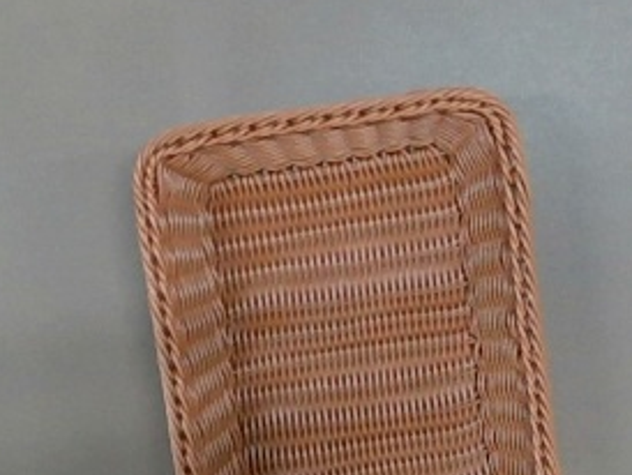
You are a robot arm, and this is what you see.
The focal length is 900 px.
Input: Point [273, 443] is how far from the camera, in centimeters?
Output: 63.1
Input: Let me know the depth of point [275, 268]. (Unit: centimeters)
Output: 62.0
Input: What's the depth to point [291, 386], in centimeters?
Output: 62.6
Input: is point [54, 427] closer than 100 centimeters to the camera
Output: yes
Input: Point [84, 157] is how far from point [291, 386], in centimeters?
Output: 21.3
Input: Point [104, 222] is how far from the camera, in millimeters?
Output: 630
